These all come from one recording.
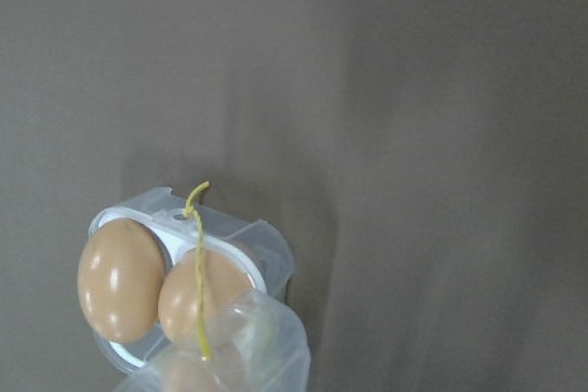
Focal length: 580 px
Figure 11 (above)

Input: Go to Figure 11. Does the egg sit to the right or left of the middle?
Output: left
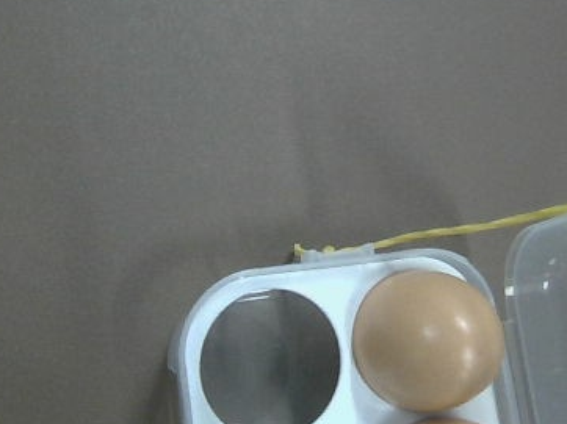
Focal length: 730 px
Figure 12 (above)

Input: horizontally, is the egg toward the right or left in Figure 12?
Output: right
